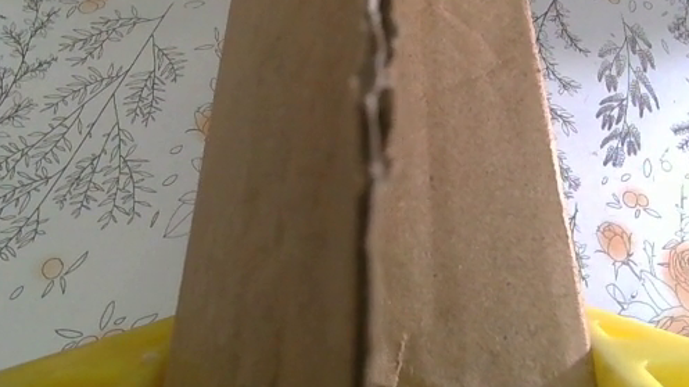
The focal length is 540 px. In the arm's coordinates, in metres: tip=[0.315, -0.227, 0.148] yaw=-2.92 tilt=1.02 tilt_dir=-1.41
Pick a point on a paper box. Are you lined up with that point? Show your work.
Paper box: at (379, 311)
Where the gripper would land if lowered straight down: (383, 335)
Offset right in the image ~ -0.002 m
Offset up in the image ~ -0.002 m
Image right, in the arm's axes = (cos(yaw), sin(yaw)) = (cos(-2.92), sin(-2.92)) = (-0.976, -0.220)
Image up, in the arm's axes = (-sin(yaw), cos(yaw)) = (0.220, -0.976)
Move = offset right * image right + offset up * image up = -0.002 * (-0.976, -0.220) + (-0.002) * (0.220, -0.976) = (0.002, 0.002) m
Goal = tip + move = (0.315, -0.227) + (0.002, 0.002) = (0.317, -0.225) m
Distance to move = sqrt(0.002**2 + 0.002**2) = 0.003 m
Lined up (within 0.02 m)? 0.003 < 0.02, so yes
